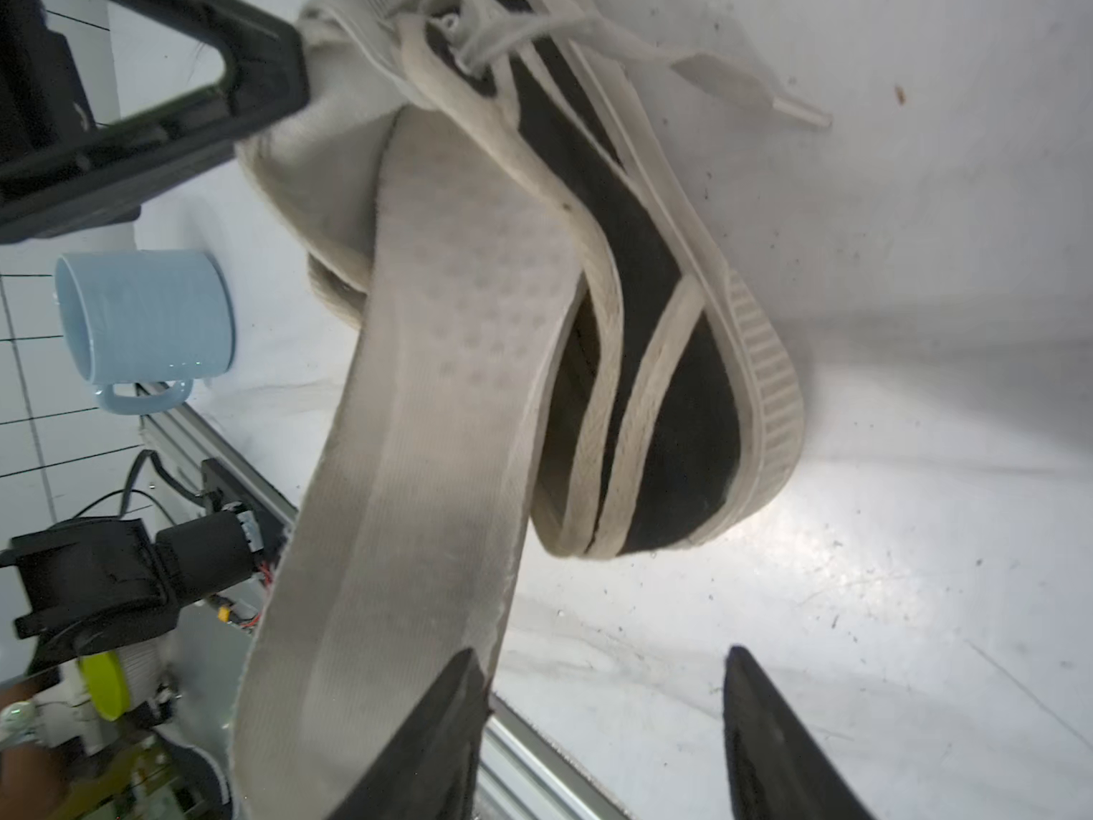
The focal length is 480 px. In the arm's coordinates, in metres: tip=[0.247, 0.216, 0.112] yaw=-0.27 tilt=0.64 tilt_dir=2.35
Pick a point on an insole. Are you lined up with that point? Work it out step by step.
Insole: pixel (401, 556)
Spot straight below the gripper: (750, 511)
Error right in the image ≈ -0.056 m
Error up in the image ≈ 0.010 m, after correcting for the viewing angle (in raw pixels, the point is below the landing spot)
Image right, in the arm's axes = (cos(yaw), sin(yaw)) = (cos(-0.27), sin(-0.27)) = (0.964, -0.267)
Image up, in the arm's axes = (-sin(yaw), cos(yaw)) = (0.267, 0.964)
Move = error right * image right + error up * image up = -0.056 * (0.964, -0.267) + 0.010 * (0.267, 0.964) = (-0.051, 0.025) m
Target = tip + move = (0.247, 0.216) + (-0.051, 0.025) = (0.196, 0.241) m
Distance to move = sqrt((-0.051)^2 + 0.025^2) = 0.057 m
Lined up (within 0.02 m)? 0.057 >= 0.02, so no
